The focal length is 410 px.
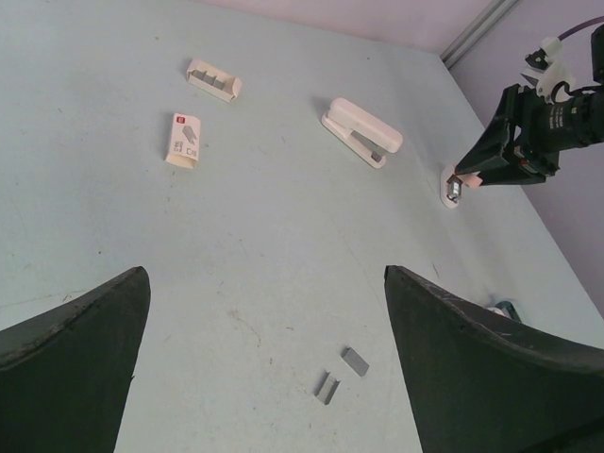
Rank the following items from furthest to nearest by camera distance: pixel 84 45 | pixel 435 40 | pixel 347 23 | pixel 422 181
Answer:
pixel 435 40
pixel 347 23
pixel 422 181
pixel 84 45

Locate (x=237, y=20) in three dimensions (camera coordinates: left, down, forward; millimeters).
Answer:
(93, -295, 573)

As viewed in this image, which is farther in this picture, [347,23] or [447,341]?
[347,23]

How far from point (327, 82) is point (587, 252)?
52.6cm

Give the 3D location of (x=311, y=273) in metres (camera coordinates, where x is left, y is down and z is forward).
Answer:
(-0.009, 0.049, 0.425)

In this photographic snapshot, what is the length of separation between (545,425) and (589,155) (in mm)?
785

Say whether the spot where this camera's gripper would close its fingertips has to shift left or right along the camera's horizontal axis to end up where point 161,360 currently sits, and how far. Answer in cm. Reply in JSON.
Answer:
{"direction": "left", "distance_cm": 9.7}

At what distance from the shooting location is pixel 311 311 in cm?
40.2

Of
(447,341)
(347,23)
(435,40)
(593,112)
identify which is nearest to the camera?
(447,341)

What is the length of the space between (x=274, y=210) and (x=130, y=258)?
0.529 ft

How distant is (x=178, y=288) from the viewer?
1.132ft

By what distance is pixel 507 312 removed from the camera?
1.693ft

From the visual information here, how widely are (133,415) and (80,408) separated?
8.77 inches

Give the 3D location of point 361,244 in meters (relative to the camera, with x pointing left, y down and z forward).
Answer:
(-0.069, 0.022, 0.481)

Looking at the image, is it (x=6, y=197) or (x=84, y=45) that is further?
(x=84, y=45)

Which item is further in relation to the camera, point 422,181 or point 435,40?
point 435,40

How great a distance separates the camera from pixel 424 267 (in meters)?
0.517

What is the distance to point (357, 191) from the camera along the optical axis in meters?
0.523

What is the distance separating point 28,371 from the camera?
0.072 m

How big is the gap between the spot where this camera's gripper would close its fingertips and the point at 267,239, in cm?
27.0

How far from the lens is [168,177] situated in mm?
392

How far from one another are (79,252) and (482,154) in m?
0.488

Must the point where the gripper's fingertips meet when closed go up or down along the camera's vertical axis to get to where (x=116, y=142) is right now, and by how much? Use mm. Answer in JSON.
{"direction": "up", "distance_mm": 99}

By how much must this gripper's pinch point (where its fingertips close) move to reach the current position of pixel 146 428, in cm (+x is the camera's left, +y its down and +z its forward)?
(9.9, 12.8, 13.4)

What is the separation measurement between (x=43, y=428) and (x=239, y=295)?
0.295 meters

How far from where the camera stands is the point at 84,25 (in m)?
0.431

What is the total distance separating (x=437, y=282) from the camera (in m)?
0.514
